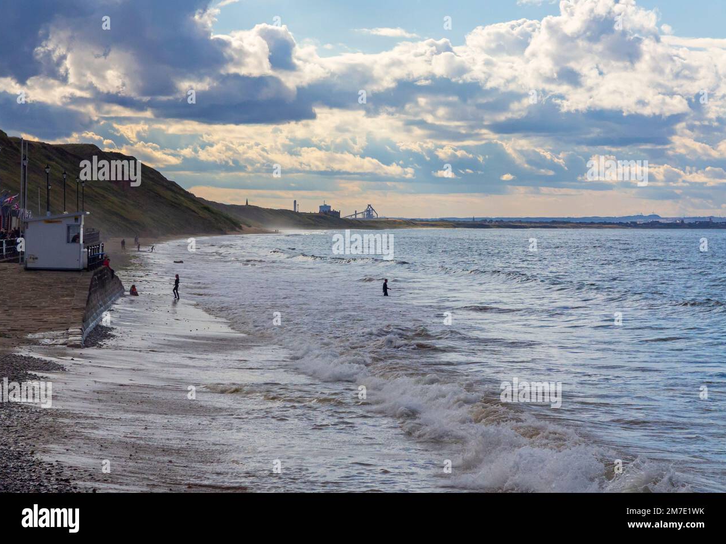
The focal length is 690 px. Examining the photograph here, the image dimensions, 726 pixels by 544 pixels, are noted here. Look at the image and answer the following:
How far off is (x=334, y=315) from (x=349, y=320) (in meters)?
2.26

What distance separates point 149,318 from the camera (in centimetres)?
2962

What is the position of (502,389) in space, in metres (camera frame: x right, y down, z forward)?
(3.64, 3.05, 17.94)

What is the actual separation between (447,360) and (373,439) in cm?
982

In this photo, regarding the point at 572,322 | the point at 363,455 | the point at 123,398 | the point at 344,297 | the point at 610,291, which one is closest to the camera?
the point at 363,455

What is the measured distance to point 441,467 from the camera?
37.8 feet

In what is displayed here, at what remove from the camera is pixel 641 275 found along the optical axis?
73.0 metres

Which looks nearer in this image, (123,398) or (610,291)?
(123,398)

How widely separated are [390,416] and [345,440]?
7.88 feet

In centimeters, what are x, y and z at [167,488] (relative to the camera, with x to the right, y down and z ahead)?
(-263, 292, 926)

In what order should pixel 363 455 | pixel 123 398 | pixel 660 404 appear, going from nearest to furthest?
pixel 363 455 → pixel 123 398 → pixel 660 404

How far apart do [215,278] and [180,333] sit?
34226 millimetres

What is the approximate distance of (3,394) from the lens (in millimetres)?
12922

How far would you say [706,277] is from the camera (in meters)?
70.4

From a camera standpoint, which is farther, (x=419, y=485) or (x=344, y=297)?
(x=344, y=297)

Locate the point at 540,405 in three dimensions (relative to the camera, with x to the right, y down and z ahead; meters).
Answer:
(4.20, 3.17, 16.30)

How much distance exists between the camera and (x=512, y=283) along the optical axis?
61.6 meters

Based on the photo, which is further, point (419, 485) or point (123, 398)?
point (123, 398)

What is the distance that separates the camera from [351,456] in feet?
38.4

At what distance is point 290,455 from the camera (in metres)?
11.6

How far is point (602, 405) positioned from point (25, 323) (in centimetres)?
1674

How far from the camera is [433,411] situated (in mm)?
15289

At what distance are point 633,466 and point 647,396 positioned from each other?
738 centimetres
